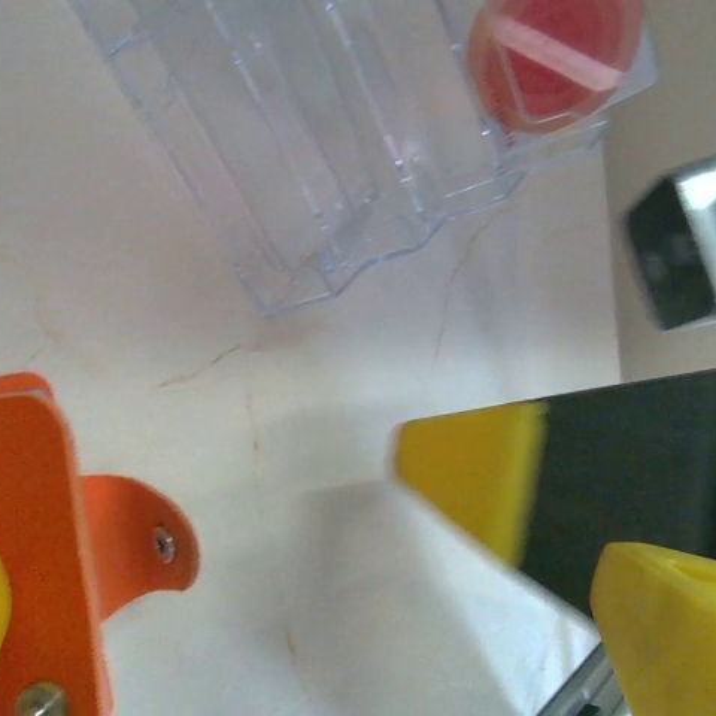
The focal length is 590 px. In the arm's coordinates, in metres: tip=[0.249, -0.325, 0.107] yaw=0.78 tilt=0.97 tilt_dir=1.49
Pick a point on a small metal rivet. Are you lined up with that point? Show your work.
Small metal rivet: pixel (163, 543)
Where the gripper would land if it went straight down: (46, 520)
Offset right in the picture ≈ 0.020 m
Offset up in the picture ≈ -0.006 m
Picture right, in the arm's axes = (cos(yaw), sin(yaw)) = (cos(0.78), sin(0.78)) = (0.711, 0.703)
Picture up, in the arm's axes = (-sin(yaw), cos(yaw)) = (-0.703, 0.711)
Move = offset right · picture right + offset up · picture up = 0.020 · (0.711, 0.703) + (-0.006) · (-0.703, 0.711) = (0.018, 0.010) m
Target = tip + move = (0.249, -0.325) + (0.018, 0.010) = (0.267, -0.315) m
Distance to move = √(0.018² + 0.010²) = 0.021 m
Lined up (within 0.02 m)? 0.021 ≥ 0.02, so no
